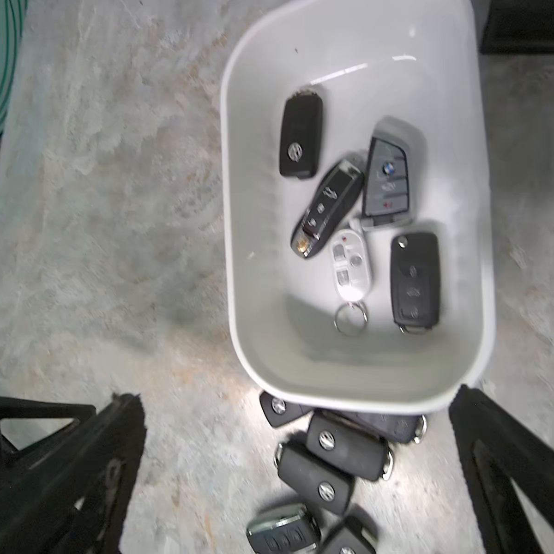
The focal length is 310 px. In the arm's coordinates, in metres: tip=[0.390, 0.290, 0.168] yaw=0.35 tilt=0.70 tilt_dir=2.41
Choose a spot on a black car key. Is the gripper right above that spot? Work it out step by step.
Black car key: at (415, 247)
Where the gripper would land: (367, 377)
Offset right in the picture ≈ 0.036 m
Offset up in the picture ≈ 0.085 m
Picture right, in the arm's axes = (cos(yaw), sin(yaw)) = (cos(0.35), sin(0.35)) = (0.939, 0.343)
Picture up, in the arm's axes = (-sin(yaw), cos(yaw)) = (-0.343, 0.939)
Move = offset right × picture right + offset up × picture up = 0.036 × (0.939, 0.343) + 0.085 × (-0.343, 0.939) = (0.005, 0.092) m
Goal = tip + move = (0.390, 0.290) + (0.005, 0.092) = (0.395, 0.382) m
Length of the move = √(0.005² + 0.092²) = 0.092 m
Lined up (within 0.02 m)? 0.092 ≥ 0.02, so no
